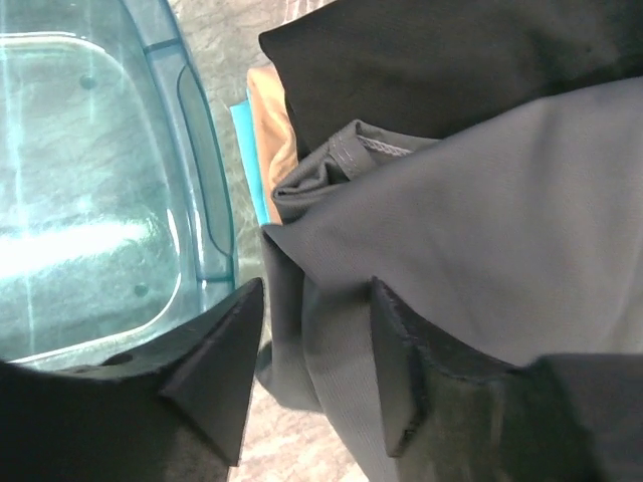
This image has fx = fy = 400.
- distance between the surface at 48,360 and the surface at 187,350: 22.5 centimeters
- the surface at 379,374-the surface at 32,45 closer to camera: The surface at 379,374
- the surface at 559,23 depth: 16.6 centimeters
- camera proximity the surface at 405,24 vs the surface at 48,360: The surface at 405,24
